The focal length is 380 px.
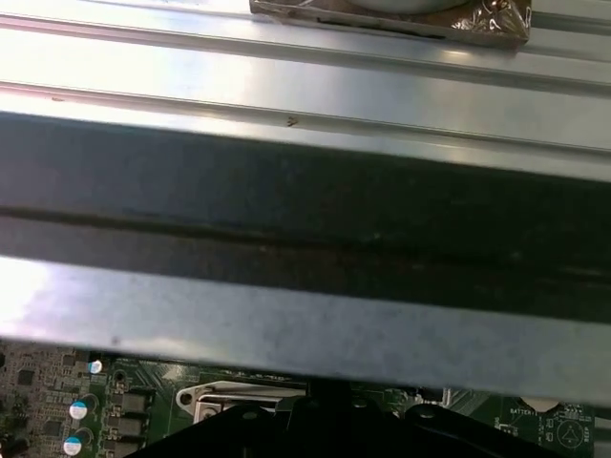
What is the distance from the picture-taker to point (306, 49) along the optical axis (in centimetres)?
21.8

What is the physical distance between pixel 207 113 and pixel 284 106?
1.75 inches

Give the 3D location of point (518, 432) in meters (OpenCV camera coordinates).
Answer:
(0.100, 0.093, 0.174)

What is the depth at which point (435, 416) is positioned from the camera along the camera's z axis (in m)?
0.105

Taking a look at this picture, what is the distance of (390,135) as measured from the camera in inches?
8.59

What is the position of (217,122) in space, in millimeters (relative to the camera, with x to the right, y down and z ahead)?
(-49, -63, 216)

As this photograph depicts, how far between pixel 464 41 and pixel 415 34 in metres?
0.029

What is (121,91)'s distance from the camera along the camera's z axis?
21.3 cm

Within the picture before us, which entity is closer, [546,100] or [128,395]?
[128,395]

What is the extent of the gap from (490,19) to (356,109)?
0.091 metres

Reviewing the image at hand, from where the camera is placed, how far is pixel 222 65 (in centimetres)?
21.7

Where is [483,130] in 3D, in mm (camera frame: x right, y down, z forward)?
(104, -60, 218)

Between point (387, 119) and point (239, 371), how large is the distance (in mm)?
156

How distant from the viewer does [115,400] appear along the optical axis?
0.561 ft

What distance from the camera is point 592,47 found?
22.5 centimetres

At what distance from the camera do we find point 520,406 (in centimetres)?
17.4

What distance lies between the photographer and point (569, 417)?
0.175m

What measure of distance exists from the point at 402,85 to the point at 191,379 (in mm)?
193

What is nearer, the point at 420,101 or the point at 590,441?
the point at 590,441

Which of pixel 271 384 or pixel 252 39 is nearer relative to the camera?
pixel 271 384

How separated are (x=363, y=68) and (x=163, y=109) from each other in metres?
0.117
